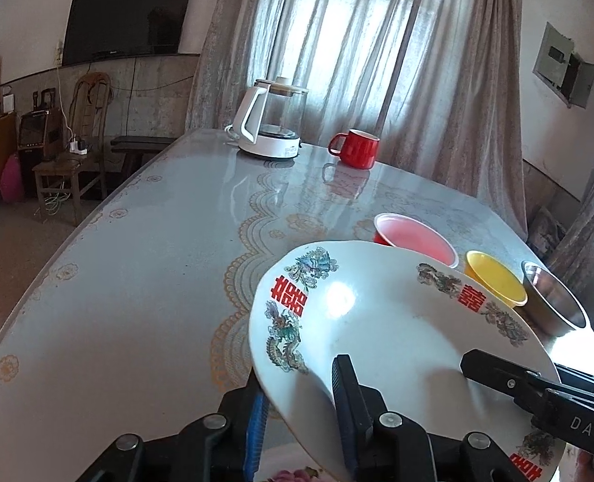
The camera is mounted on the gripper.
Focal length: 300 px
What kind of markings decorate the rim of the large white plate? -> Red characters and colourful ornamental motifs
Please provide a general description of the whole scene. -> Black gripper jaws are in the foreground beside a large decorated white plate, above a glossy pale table. An electric kettle, a mug and several bowls are also on the table. Behind it are drawn grey curtains, a wall-mounted screen and a wooden chair.
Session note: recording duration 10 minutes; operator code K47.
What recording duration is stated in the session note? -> The stated recording duration is 10 minutes.
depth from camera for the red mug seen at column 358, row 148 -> 27.2 in
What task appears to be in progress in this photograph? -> Handling a plate with grippers
